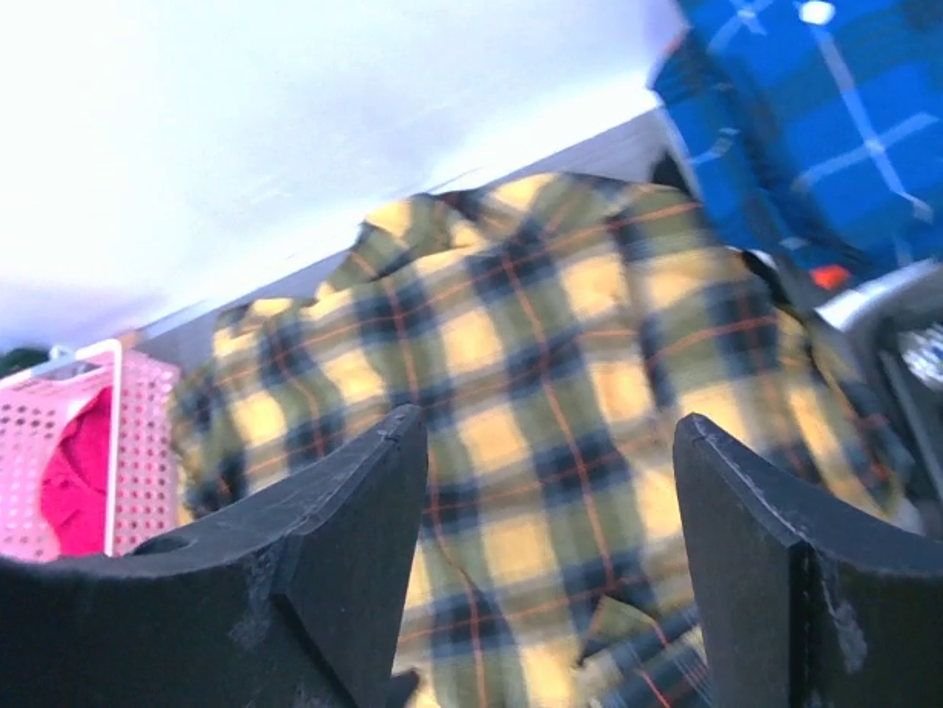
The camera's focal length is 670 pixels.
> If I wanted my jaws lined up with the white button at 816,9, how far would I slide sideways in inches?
right 6.0
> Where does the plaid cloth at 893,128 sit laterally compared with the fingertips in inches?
right 7.3
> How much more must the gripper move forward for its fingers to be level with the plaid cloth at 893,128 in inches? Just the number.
9.5
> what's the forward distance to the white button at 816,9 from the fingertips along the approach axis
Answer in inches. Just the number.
12.5
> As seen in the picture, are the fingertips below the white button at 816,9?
yes
